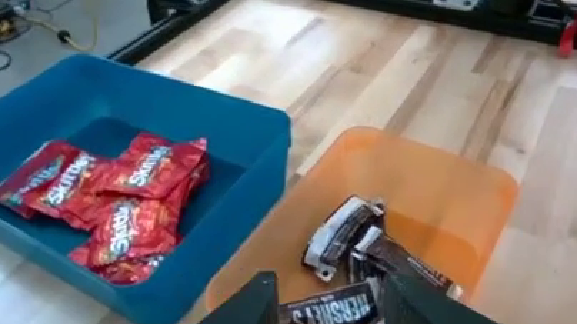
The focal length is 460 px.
From the jaws, the blue rectangular plastic bin at 96,100 is off to the left as seen in the photo.
Horizontal side of the fingertips where the orange bin at 449,196 appears: right
The side of the image the red candy at 17,191 must move toward to reach the orange bin at 449,196 is the right.
Looking at the image, the orange bin at 449,196 is positioned relative to the blue rectangular plastic bin at 96,100 in this vertical direction: down.
Toward the red candy at 17,191, the blue rectangular plastic bin at 96,100 must move in the image in this vertical direction: down.
